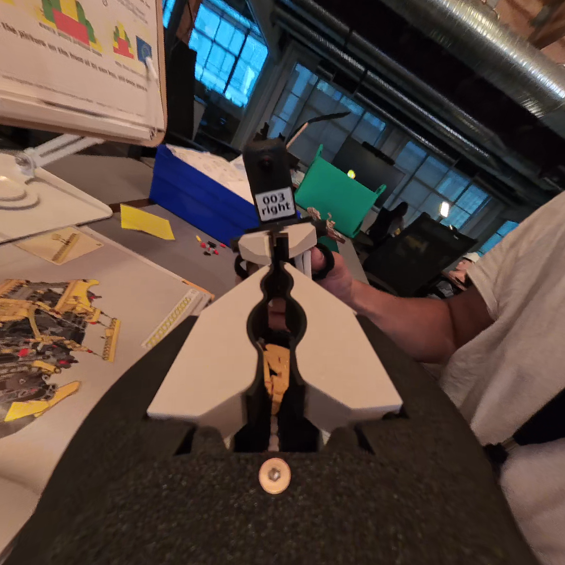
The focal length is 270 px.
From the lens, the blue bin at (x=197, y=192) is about 50 cm away.
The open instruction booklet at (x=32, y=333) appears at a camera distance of 19 cm.
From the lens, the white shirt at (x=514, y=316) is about 32 cm away.
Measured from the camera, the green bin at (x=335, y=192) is 142 cm away.
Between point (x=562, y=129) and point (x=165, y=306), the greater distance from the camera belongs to point (x=562, y=129).
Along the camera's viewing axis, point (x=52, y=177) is 40 cm out.
